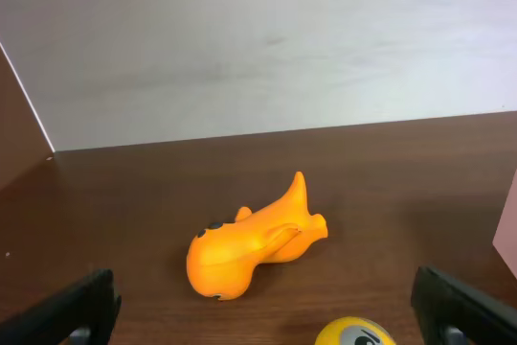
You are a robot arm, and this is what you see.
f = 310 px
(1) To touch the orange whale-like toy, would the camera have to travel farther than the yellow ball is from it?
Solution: Yes
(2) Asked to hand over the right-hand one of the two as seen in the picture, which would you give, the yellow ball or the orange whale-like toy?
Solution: The yellow ball
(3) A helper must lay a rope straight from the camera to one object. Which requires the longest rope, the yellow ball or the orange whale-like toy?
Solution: The orange whale-like toy
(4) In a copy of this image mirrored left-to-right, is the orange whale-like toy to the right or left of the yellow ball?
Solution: Right
